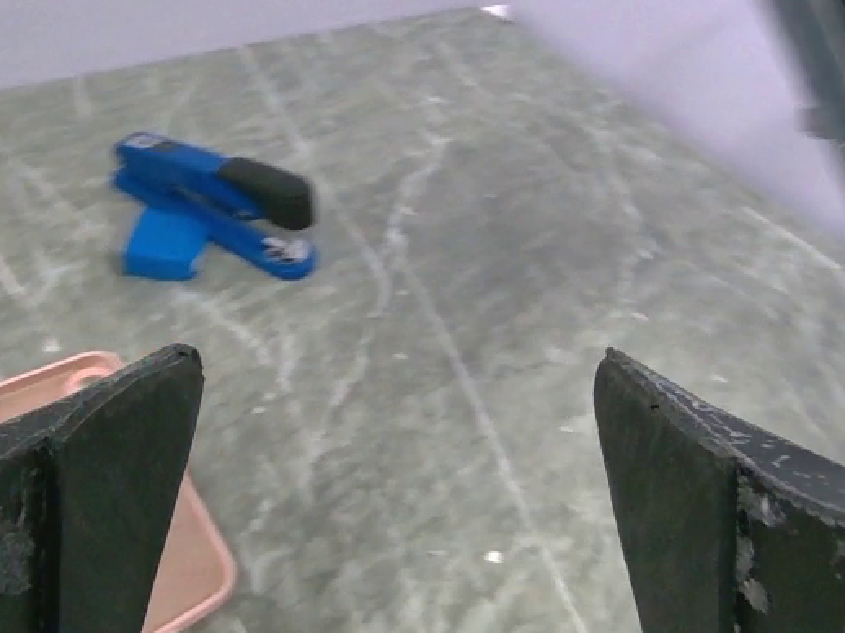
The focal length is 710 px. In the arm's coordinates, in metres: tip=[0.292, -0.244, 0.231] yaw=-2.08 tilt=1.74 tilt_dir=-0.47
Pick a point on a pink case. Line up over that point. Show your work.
Pink case: at (198, 573)
Spot straight below the gripper: below the picture
Offset right in the picture ≈ -0.049 m
Offset up in the picture ≈ 0.046 m
Picture right, in the arm's axes = (cos(yaw), sin(yaw)) = (cos(-2.08), sin(-2.08)) = (-0.487, -0.873)
Picture up, in the arm's axes = (-sin(yaw), cos(yaw)) = (0.873, -0.487)
Move = offset right × picture right + offset up × picture up = -0.049 × (-0.487, -0.873) + 0.046 × (0.873, -0.487) = (0.064, 0.020) m
New position = tip + move = (0.292, -0.244) + (0.064, 0.020) = (0.356, -0.224) m
Length of the move = √(0.064² + 0.020²) = 0.067 m
Lined up to begin with (within 0.02 m)? 0.067 ≥ 0.02, so no
